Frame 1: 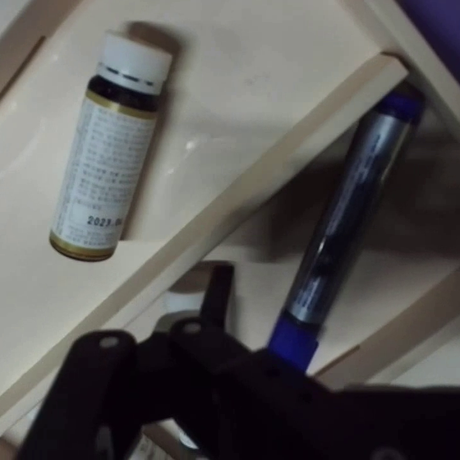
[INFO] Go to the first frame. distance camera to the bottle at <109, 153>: 6.1 in
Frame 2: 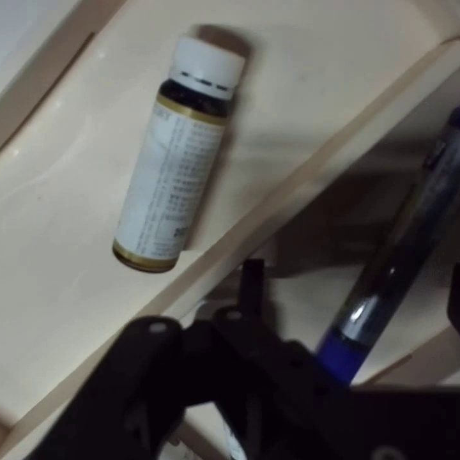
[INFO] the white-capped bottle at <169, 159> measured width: 1.0 in
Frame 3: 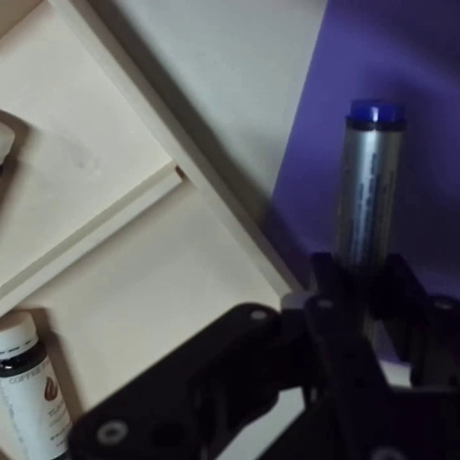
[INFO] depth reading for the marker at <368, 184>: 6.0 in
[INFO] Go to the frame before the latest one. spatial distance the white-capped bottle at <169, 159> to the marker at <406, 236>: 3.3 in
